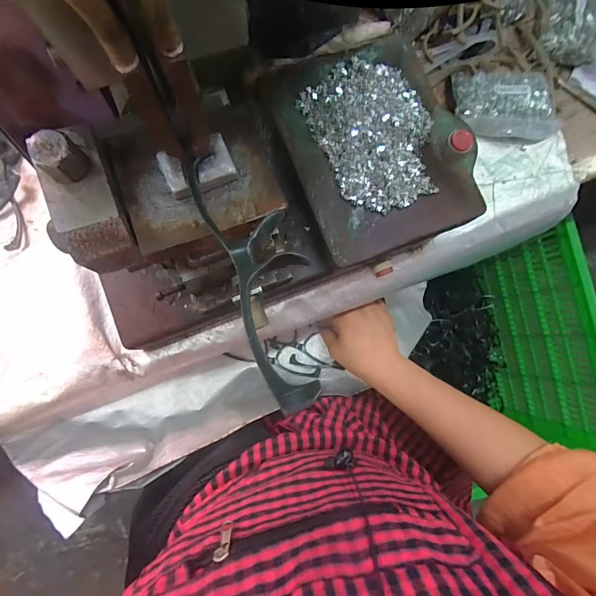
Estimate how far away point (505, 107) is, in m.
0.40
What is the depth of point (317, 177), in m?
0.32
